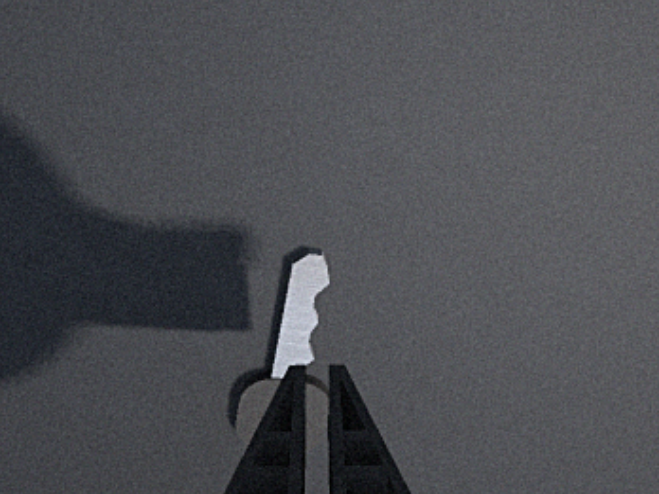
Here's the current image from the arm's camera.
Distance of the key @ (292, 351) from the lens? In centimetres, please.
13.2
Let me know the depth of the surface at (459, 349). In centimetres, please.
13.7
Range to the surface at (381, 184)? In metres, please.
0.117
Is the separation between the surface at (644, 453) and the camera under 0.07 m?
Nope
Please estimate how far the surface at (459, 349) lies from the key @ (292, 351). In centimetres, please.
3.9
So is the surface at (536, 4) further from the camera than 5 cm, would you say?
Yep
